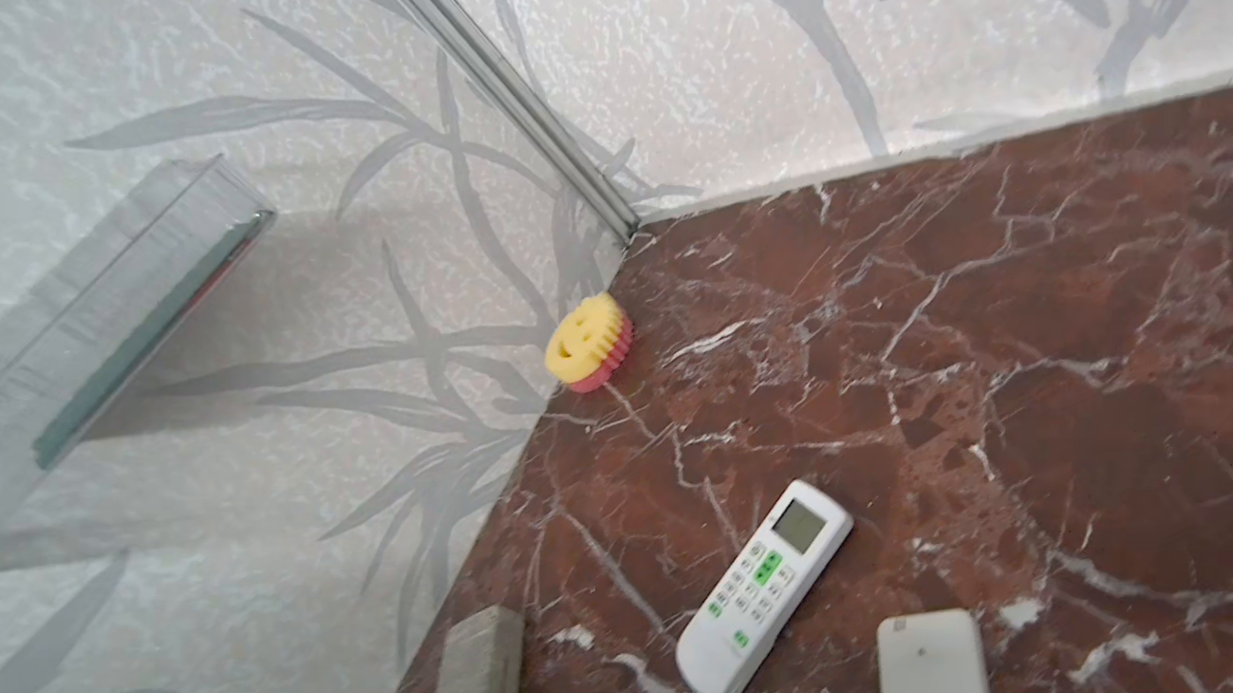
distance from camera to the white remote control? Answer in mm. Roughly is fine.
The white remote control is at a depth of 428 millimetres.
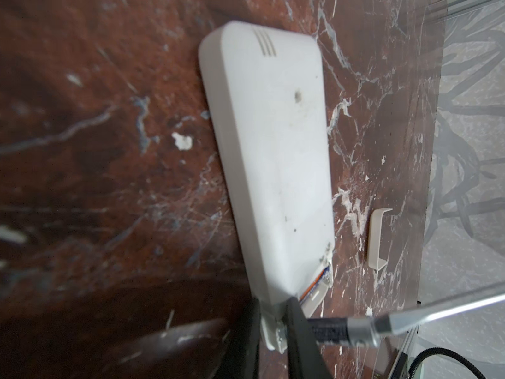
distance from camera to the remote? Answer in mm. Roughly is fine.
The remote is at a depth of 72 millimetres.
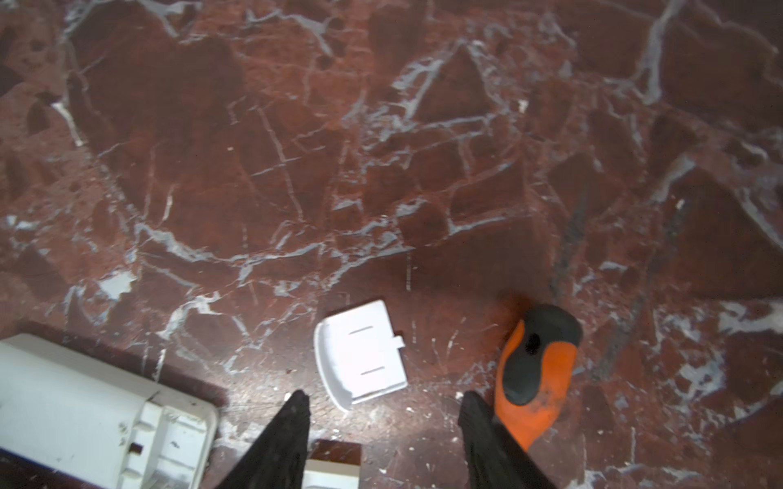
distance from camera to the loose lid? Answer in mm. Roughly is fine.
The loose lid is at a depth of 157 millimetres.
